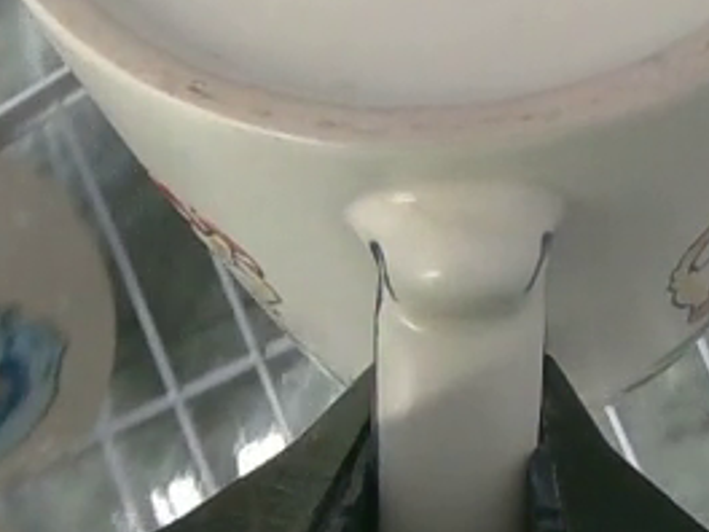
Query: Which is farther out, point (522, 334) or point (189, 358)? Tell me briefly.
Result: Point (189, 358), I'd say.
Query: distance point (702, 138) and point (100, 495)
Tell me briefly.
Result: Around 28.9 centimeters.
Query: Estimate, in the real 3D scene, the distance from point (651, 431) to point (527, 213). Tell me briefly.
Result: My estimate is 19.7 centimeters.
